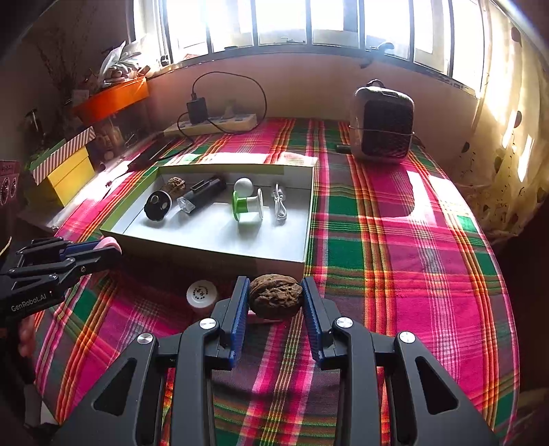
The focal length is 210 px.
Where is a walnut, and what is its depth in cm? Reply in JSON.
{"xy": [275, 294], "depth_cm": 10.4}
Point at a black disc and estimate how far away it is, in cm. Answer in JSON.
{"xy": [159, 203], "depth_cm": 24.9}
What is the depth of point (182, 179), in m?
0.304
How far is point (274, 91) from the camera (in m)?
0.488
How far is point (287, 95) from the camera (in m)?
0.492
